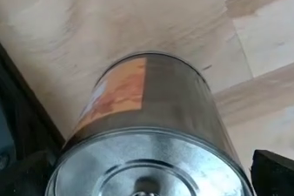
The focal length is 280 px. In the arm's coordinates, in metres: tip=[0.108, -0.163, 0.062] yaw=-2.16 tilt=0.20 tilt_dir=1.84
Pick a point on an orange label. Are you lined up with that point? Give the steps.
Orange label: pixel (122, 88)
Where the gripper would land: (146, 159)
Gap right in the picture: about -0.013 m
Gap up in the picture: about 0.018 m
Picture right, in the arm's axes = (cos(yaw), sin(yaw)) = (cos(-2.16), sin(-2.16)) = (-0.556, -0.831)
Picture up, in the arm's axes = (-sin(yaw), cos(yaw)) = (0.831, -0.556)
Move = gap right * picture right + gap up * picture up = -0.013 * (-0.556, -0.831) + 0.018 * (0.831, -0.556) = (0.022, 0.001) m
Goal = tip + move = (0.108, -0.163) + (0.022, 0.001) = (0.130, -0.162) m
Distance to move = sqrt(0.022^2 + 0.001^2) = 0.022 m
Lined up (within 0.02 m)? 0.022 >= 0.02, so no
